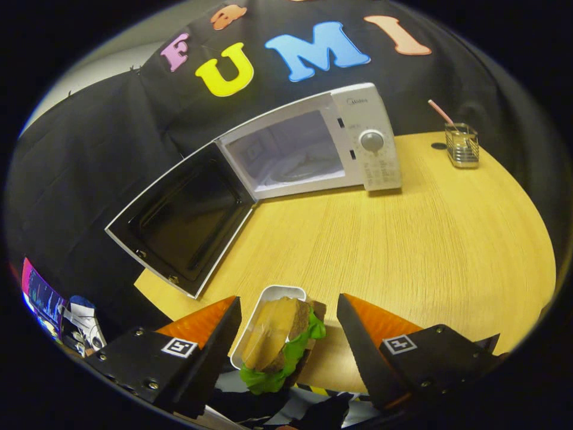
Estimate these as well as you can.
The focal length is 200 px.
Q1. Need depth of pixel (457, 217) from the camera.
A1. Depth: 23.3 cm.

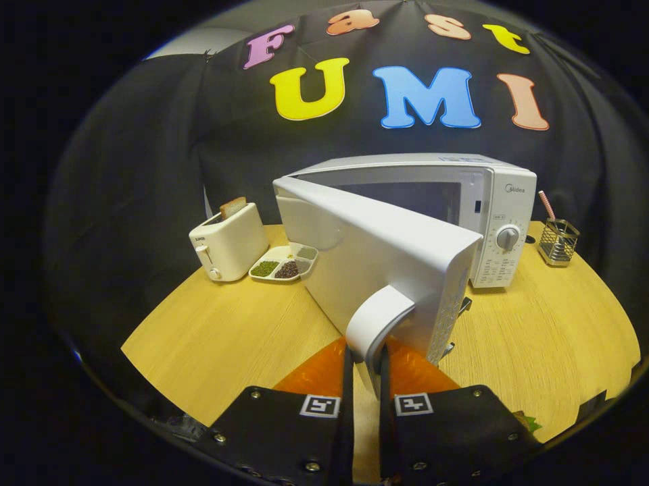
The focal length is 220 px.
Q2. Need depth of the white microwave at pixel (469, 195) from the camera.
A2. Depth: 25.2 cm.

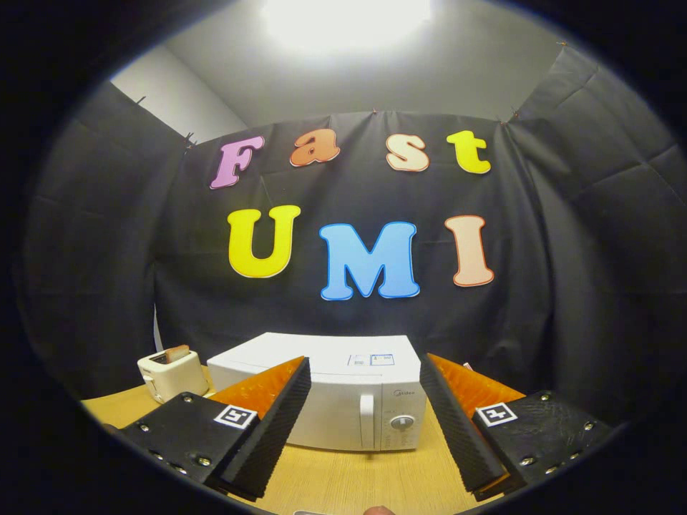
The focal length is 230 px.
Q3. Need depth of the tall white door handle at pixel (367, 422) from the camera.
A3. Depth: 27.8 cm.

